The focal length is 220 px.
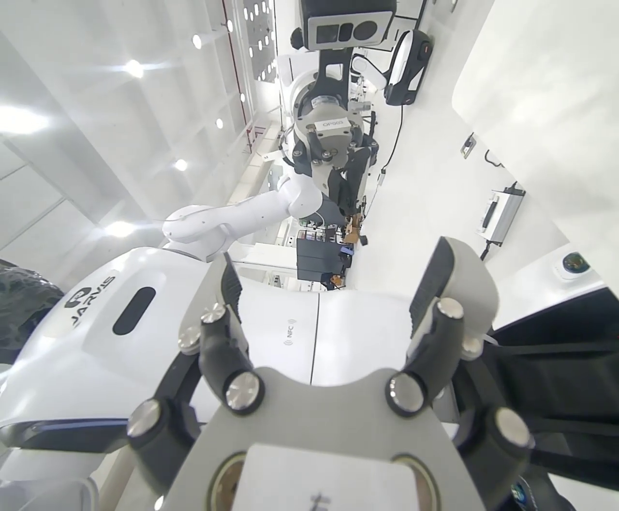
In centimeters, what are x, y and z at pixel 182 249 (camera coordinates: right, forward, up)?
(-32.9, 48.5, -2.4)

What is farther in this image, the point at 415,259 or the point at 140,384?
the point at 415,259

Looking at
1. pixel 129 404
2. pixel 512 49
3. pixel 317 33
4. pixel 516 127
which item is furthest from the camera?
pixel 512 49

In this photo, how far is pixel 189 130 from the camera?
5349 millimetres

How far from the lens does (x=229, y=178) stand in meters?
7.024

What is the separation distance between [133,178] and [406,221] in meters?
5.308

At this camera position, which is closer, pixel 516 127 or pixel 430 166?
pixel 516 127

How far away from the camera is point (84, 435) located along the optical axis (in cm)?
26.7

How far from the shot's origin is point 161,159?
15.868 ft

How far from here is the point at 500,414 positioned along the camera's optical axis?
62mm

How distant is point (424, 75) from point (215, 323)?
124.51 inches

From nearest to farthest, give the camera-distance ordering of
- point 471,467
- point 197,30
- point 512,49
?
point 471,467 → point 512,49 → point 197,30

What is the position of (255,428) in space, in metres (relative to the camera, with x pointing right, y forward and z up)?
(-0.018, 0.053, -0.047)

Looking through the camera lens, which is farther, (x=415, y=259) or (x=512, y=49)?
(x=415, y=259)

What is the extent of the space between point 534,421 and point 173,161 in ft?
21.729

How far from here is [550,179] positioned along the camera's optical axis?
0.264 metres

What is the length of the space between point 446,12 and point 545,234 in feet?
8.139

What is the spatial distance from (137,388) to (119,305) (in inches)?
4.53

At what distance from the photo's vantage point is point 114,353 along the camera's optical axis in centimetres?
27.7

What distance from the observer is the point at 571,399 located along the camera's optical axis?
18.10 inches

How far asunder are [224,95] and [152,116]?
7.773 ft

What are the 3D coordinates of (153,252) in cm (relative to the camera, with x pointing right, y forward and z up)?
(-32.2, 39.5, -2.4)

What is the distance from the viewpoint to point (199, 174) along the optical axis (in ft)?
19.398
